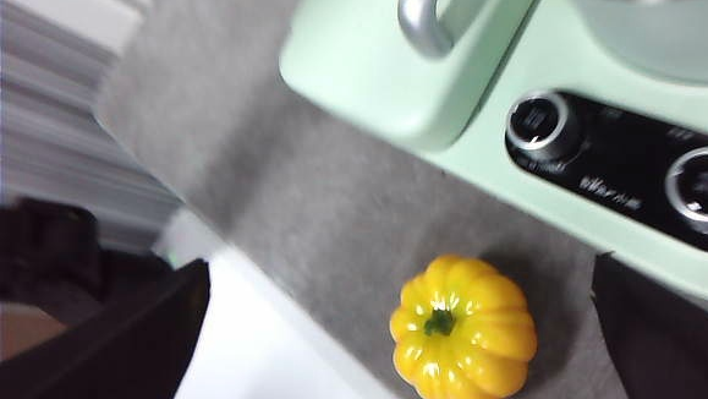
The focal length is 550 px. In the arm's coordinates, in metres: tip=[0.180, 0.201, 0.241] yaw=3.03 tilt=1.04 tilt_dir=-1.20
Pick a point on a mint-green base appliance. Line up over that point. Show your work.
Mint-green base appliance: at (517, 37)
Going straight down, the gripper lands at: (668, 372)
Error right in the image ≈ -0.031 m
Error up in the image ≈ 0.184 m
Image right, in the arm's axes = (cos(yaw), sin(yaw)) = (cos(3.03), sin(3.03)) = (-0.994, 0.111)
Image up, in the arm's axes = (-sin(yaw), cos(yaw)) = (-0.111, -0.994)
Move = error right · image right + error up · image up = -0.031 · (-0.994, 0.111) + 0.184 · (-0.111, -0.994) = (0.010, -0.186) m
Goal = tip + move = (0.180, 0.201) + (0.010, -0.186) = (0.190, 0.015) m
Distance to move = √(0.010² + (-0.186)²) = 0.186 m
Lined up before moving (within 0.02 m)? 0.186 ≥ 0.02, so no
